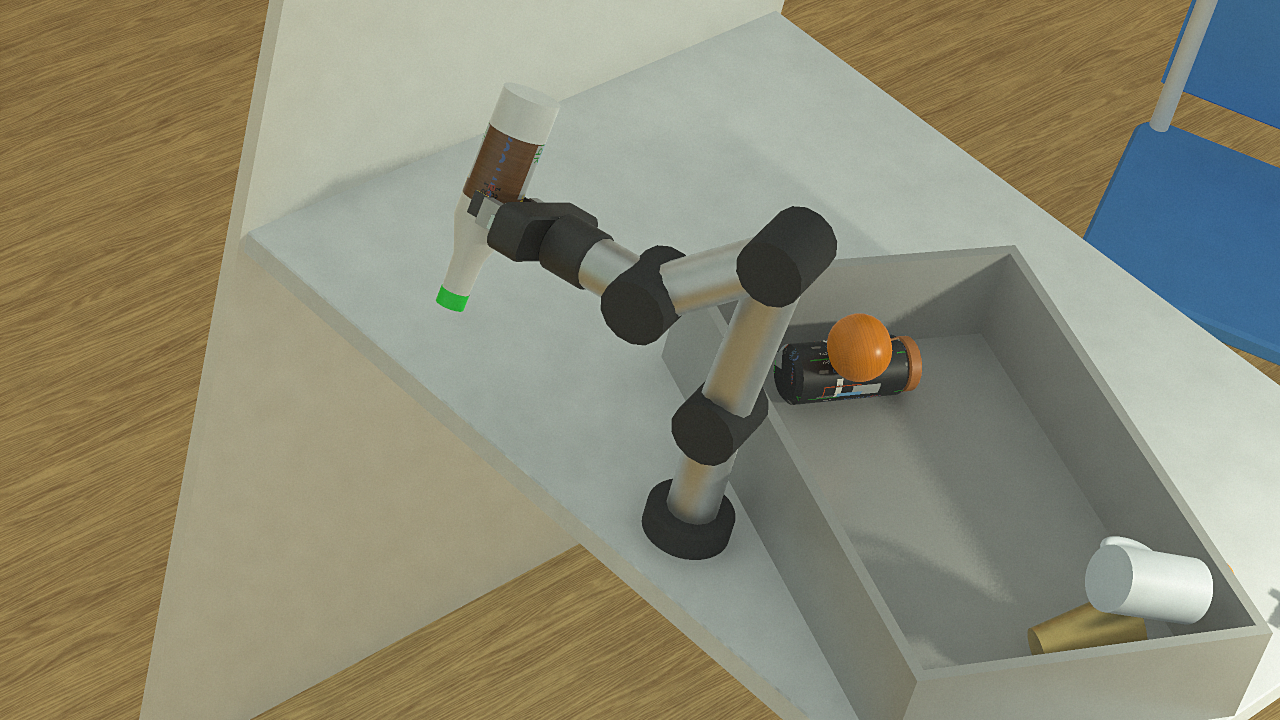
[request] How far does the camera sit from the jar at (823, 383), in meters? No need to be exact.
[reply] About 3.8 m
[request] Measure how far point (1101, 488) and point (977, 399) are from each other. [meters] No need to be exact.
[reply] About 0.2 m
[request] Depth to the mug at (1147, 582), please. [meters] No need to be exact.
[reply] About 3.5 m
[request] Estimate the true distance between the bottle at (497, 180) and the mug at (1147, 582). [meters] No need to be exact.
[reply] About 0.7 m
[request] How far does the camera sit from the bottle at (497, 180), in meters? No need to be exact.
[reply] About 3.5 m
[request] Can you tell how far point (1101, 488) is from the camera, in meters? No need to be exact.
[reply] About 3.8 m
